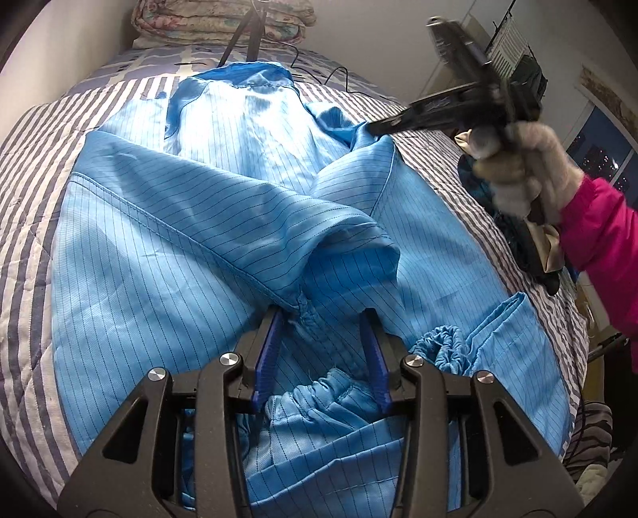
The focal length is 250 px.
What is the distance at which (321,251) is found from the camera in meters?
0.11

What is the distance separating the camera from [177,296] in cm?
9.7

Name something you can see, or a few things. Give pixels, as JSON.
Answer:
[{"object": "striped bed quilt", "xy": [36, 223]}]

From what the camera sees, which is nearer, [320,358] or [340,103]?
[320,358]

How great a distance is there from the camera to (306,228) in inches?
4.39

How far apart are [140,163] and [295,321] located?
0.446ft

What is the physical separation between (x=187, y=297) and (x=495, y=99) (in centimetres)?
22.5

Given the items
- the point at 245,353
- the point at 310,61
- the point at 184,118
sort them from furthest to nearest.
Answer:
the point at 310,61
the point at 184,118
the point at 245,353

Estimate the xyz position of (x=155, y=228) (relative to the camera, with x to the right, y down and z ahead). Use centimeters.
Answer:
(-8.9, -1.2, 11.2)

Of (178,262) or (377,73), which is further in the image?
(377,73)

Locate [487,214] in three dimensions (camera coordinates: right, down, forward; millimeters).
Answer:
(250, -53, 302)

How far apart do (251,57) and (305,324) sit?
546 mm

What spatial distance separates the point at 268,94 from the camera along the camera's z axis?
0.22m

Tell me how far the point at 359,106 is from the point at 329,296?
0.41 metres

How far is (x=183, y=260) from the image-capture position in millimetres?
109

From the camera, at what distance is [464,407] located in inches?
2.39

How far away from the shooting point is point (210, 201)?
12.0 centimetres

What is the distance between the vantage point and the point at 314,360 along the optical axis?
0.11 m
